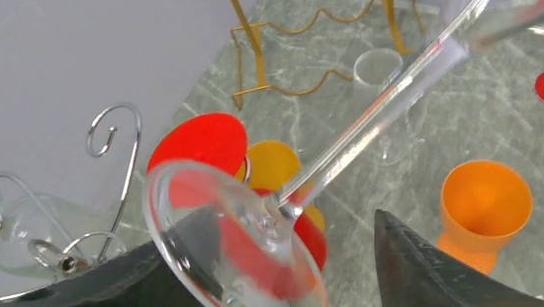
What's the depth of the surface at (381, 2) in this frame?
That's 79.7 centimetres.
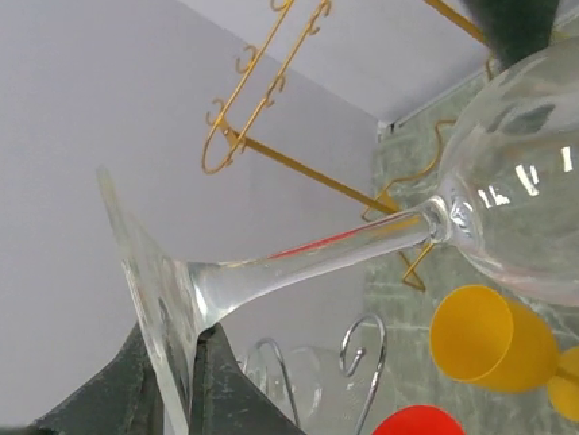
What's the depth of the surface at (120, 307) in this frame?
That's 66.3 centimetres.
